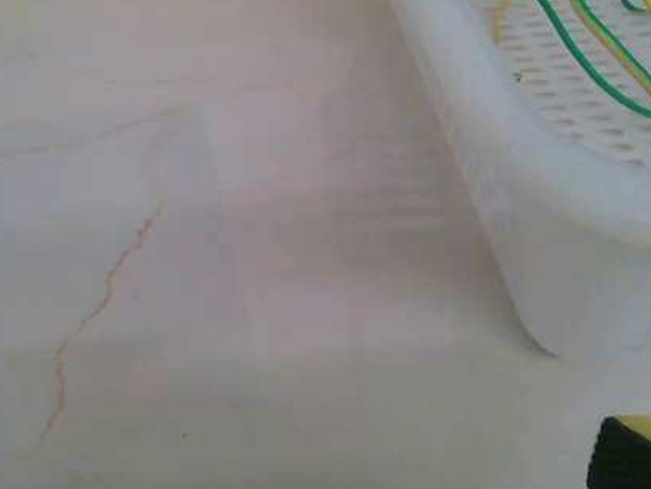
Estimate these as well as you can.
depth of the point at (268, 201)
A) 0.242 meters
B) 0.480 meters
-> A)
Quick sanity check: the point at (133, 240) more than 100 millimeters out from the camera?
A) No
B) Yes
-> B)
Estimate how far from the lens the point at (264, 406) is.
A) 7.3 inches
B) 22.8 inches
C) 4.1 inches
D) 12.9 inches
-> A)
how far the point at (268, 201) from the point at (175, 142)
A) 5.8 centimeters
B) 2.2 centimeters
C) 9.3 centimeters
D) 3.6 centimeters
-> A)
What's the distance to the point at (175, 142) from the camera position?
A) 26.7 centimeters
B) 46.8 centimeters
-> A)
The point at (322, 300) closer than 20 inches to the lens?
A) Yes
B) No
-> A)
